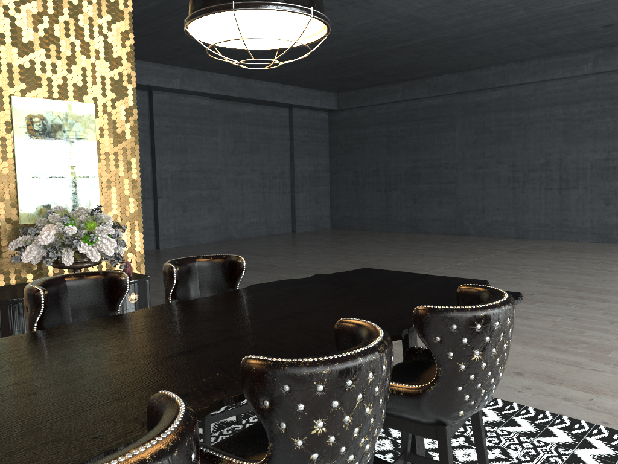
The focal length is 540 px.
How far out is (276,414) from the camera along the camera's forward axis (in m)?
1.30

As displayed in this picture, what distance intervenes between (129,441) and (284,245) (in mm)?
11966

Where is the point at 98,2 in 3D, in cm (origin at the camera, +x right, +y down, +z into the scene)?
(-196, -209, 500)

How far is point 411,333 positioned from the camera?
2.57m

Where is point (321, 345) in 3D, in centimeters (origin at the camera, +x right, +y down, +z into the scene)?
(5, 44, 199)

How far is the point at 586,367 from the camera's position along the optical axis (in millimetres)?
4299

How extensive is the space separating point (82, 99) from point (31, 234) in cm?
137

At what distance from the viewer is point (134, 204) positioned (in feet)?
17.5

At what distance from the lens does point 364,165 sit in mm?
16616

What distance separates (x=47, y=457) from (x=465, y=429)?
8.76 ft

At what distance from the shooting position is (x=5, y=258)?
449cm

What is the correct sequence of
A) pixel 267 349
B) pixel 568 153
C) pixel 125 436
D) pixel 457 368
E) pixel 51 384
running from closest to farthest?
pixel 125 436 → pixel 51 384 → pixel 457 368 → pixel 267 349 → pixel 568 153

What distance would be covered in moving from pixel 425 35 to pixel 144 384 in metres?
10.2

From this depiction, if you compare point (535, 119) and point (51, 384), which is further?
point (535, 119)

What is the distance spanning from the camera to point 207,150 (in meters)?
14.0

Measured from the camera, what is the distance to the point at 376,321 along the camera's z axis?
2.30 m

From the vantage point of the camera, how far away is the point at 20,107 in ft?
14.8

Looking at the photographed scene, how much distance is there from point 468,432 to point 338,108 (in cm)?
1456

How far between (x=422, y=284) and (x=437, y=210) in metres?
12.3

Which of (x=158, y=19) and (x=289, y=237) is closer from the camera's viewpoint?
(x=158, y=19)

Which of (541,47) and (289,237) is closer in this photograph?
(541,47)

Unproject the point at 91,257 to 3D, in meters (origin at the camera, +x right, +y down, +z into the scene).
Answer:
(-1.71, 0.24, 4.21)

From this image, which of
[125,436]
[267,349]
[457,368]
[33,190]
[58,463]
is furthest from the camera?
[33,190]
